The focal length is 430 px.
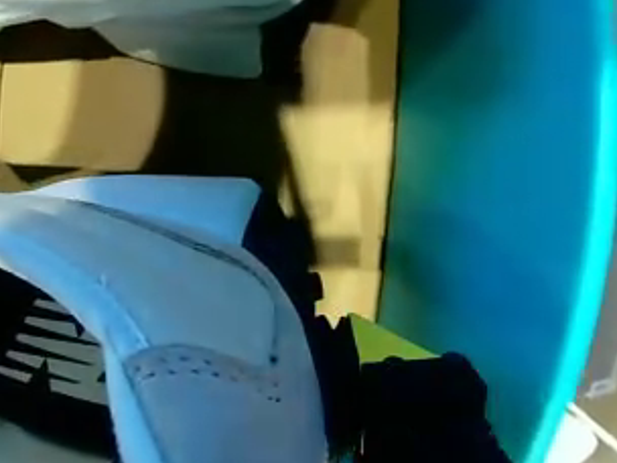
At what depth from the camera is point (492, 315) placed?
0.419 feet

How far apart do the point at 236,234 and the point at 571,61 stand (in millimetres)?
100

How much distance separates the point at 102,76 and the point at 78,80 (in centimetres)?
1.4

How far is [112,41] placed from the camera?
6.76 inches

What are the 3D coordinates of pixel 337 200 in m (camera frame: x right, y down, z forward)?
(0.015, -0.016, 0.214)

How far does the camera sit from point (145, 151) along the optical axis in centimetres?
19.5

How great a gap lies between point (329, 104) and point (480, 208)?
99 millimetres

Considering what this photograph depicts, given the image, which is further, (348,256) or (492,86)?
(348,256)

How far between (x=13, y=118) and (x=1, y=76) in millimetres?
25

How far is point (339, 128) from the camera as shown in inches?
8.14

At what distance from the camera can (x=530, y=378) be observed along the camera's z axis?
4.17 inches

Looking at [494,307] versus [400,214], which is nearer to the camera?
[494,307]

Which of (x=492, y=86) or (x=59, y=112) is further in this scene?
(x=59, y=112)

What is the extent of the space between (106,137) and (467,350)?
184 mm

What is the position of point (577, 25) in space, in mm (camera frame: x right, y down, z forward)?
(69, -49, 84)

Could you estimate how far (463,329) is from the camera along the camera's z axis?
0.473 feet

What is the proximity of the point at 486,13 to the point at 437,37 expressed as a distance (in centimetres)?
4.0

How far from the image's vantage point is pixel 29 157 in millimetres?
184

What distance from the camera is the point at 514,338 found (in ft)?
0.377

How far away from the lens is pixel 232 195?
0.127 meters

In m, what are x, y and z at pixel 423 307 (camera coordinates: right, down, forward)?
(0.049, 0.034, 0.179)

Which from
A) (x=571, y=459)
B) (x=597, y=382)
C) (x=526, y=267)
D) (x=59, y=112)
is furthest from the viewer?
(x=571, y=459)

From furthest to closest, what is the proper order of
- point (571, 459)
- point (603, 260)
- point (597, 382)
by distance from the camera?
point (571, 459) > point (597, 382) > point (603, 260)
